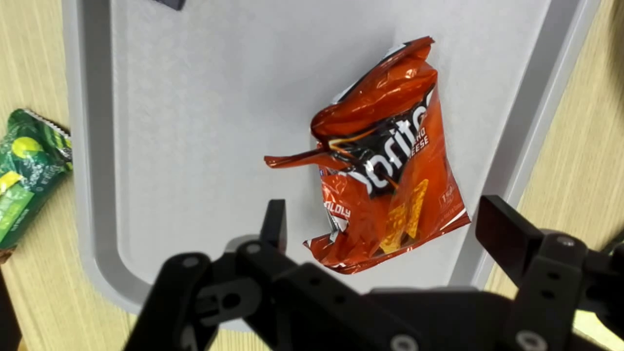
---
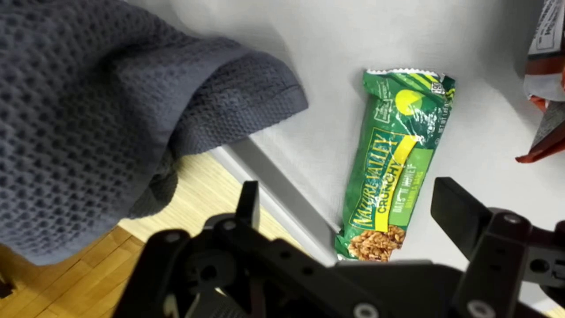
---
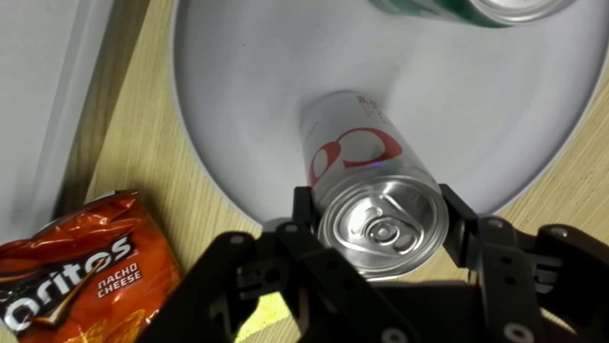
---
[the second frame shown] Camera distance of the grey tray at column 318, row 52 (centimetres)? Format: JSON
{"value_cm": 18.3}
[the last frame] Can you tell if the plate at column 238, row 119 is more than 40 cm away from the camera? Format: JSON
{"value": false}
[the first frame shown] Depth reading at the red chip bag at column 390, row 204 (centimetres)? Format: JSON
{"value_cm": 18.6}
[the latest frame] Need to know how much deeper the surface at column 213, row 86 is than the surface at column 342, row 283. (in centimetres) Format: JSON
{"value_cm": 12.2}
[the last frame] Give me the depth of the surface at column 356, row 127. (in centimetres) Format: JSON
{"value_cm": 17.1}
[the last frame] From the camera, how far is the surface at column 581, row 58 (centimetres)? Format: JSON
{"value_cm": 22.1}
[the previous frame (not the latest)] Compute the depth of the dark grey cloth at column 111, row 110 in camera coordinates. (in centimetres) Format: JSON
{"value_cm": 14.4}
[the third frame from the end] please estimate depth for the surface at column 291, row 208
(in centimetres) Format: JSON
{"value_cm": 26.7}
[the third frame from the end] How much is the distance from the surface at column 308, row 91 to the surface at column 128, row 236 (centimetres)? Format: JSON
{"value_cm": 17.8}
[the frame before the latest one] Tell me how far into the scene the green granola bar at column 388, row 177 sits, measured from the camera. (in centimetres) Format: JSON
{"value_cm": 18.6}
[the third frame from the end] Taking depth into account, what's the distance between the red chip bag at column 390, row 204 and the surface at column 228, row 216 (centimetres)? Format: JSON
{"value_cm": 13.5}
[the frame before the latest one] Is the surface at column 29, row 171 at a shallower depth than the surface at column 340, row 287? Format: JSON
{"value": false}
